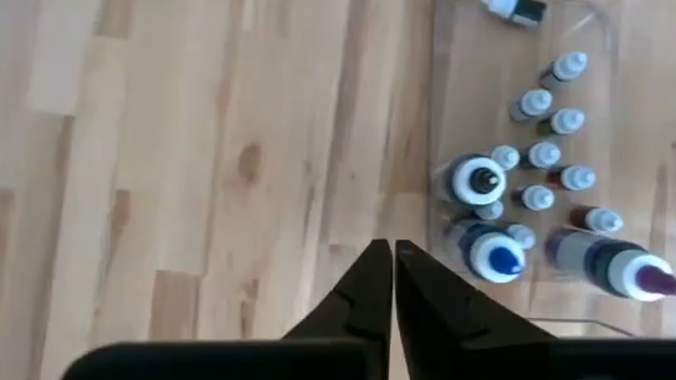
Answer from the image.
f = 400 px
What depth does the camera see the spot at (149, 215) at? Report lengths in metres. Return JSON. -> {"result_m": 0.346}
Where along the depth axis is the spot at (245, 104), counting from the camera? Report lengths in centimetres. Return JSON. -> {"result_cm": 33.9}
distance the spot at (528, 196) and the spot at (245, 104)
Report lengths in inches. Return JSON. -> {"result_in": 9.2}
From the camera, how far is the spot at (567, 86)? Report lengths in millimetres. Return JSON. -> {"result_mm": 316}
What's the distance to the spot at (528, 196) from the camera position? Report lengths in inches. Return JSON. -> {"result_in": 11.3}
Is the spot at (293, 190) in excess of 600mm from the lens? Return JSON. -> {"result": false}
